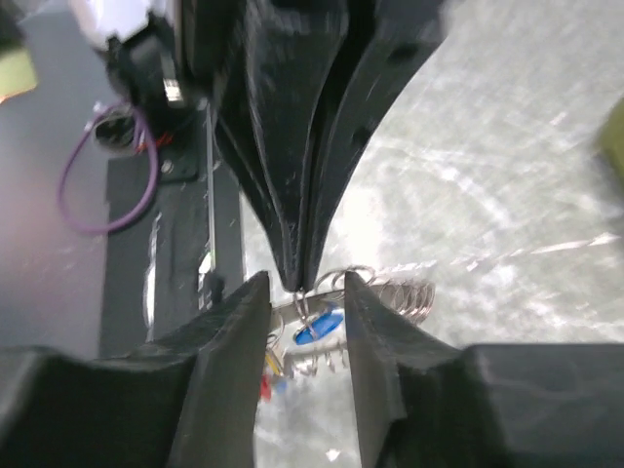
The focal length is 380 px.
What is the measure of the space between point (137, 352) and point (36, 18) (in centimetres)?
76.5

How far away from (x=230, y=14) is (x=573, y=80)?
615mm

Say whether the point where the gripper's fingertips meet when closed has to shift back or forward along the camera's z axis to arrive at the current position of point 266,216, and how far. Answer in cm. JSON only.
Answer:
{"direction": "forward", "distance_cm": 2.4}

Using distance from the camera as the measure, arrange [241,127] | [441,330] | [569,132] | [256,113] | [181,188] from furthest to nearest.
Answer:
[569,132] → [181,188] → [441,330] → [241,127] → [256,113]

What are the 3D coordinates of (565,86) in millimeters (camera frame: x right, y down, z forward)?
(351, -208, 541)

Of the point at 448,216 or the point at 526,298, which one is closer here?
the point at 526,298

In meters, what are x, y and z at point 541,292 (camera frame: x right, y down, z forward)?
(0.245, 0.066, 0.419)

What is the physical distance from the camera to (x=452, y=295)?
41.9 centimetres

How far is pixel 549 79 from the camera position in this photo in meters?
0.547

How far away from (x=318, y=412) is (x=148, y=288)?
0.740 feet

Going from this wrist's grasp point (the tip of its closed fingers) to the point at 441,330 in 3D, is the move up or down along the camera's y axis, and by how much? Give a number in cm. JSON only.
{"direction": "down", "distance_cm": 8.5}

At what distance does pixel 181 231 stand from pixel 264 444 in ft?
0.811

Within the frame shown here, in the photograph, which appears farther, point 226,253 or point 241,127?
point 226,253

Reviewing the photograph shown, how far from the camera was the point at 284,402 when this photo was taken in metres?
0.377

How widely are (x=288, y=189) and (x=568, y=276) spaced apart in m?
0.417

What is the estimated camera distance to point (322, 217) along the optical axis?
0.149 m

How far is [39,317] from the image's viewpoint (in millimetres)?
411

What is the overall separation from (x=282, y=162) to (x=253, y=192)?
0.163 ft

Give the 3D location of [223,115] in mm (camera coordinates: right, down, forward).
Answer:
(-37, -45, 148)

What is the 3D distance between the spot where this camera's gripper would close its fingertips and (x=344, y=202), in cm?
32.6

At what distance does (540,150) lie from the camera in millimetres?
497

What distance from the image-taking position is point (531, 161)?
48.9cm

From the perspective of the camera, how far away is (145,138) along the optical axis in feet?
1.626

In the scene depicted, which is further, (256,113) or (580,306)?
(580,306)

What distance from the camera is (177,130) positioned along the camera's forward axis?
1.642ft

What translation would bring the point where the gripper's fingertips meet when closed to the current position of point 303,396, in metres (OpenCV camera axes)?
(-0.010, 0.144, 0.230)

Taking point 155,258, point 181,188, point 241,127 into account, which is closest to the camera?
point 241,127
